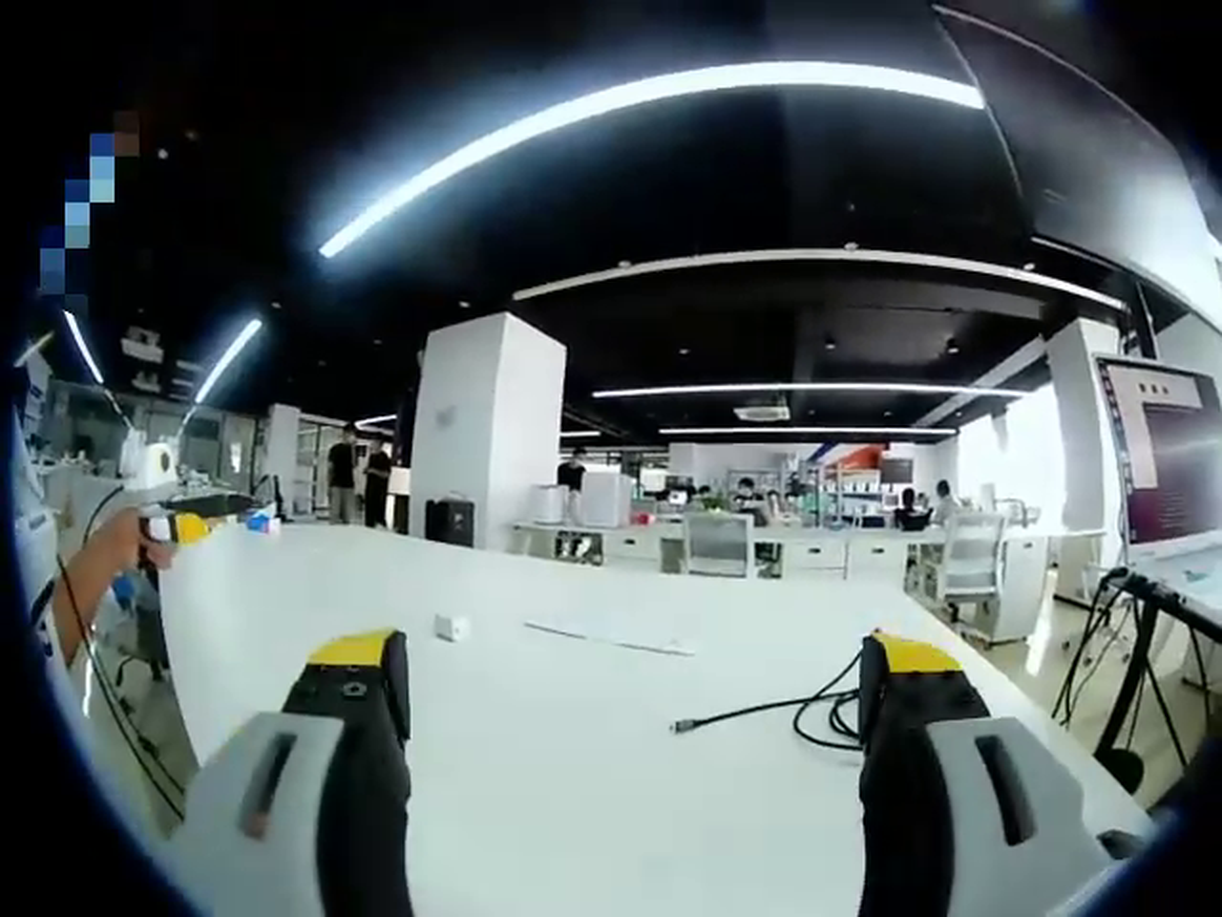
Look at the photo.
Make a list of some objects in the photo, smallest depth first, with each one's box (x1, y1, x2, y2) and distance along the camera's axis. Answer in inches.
- white power adapter: [433, 613, 470, 642], 21.1 in
- office chair: [684, 512, 756, 579], 96.2 in

